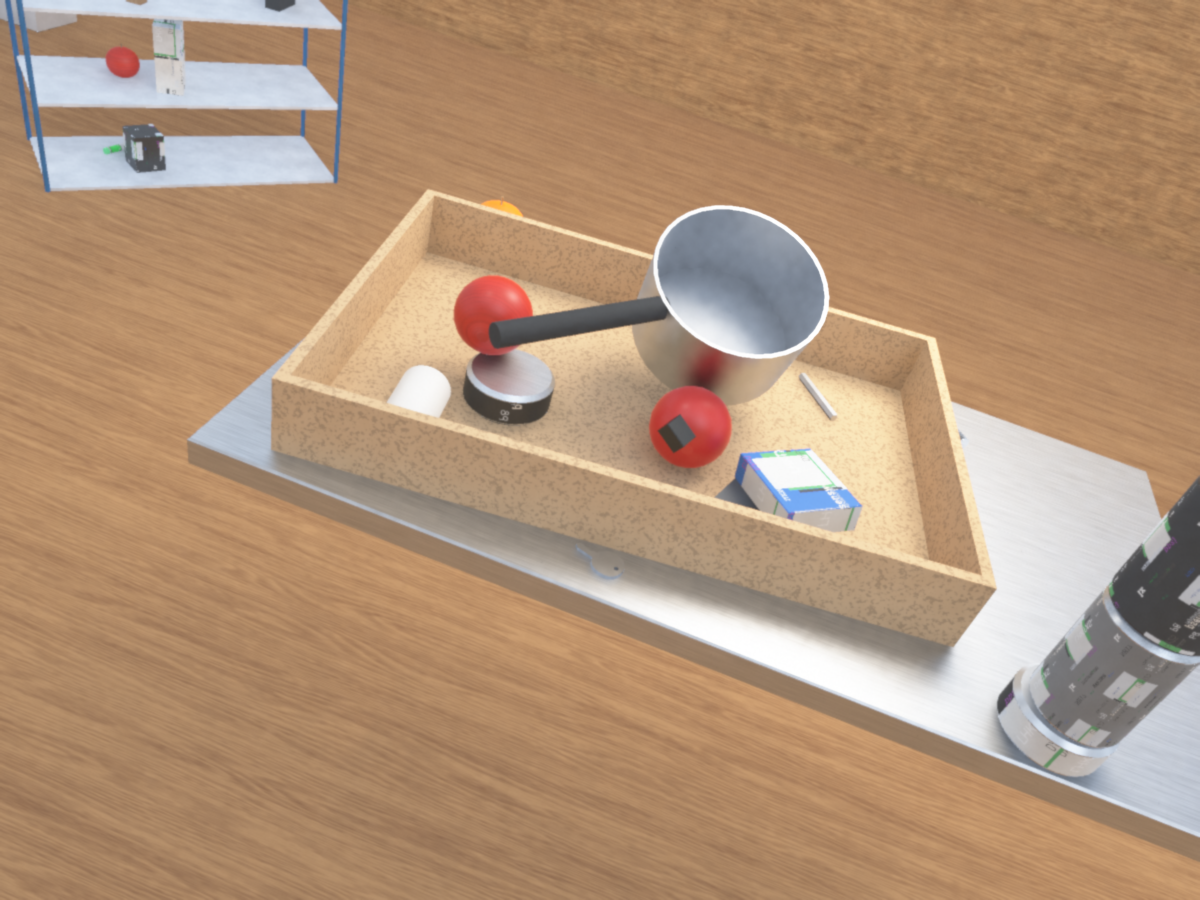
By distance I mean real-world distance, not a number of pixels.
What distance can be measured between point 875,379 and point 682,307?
285 mm

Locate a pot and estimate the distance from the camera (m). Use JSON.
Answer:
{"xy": [716, 295], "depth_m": 0.958}

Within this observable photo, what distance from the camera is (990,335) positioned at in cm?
283.6

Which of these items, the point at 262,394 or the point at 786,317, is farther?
the point at 786,317

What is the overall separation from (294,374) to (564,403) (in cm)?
27.1

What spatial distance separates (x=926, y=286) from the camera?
3.01 metres

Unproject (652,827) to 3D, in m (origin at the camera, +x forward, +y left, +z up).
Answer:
(1.328, -0.075, -0.543)

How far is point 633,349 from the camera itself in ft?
3.35

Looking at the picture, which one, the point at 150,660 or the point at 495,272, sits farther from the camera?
the point at 150,660

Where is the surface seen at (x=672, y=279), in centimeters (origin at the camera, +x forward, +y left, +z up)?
(95.5, -7.5, 17.6)

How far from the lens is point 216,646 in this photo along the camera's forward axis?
1.39 meters

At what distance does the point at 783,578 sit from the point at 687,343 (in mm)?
225

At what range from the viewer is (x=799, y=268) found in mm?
907

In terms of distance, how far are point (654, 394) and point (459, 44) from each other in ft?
10.82

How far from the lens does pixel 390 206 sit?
2.58 meters

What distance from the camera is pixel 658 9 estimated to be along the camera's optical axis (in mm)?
3589

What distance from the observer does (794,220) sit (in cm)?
317.4

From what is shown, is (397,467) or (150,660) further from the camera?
(150,660)

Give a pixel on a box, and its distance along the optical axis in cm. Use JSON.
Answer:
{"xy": [798, 489], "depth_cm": 79.5}
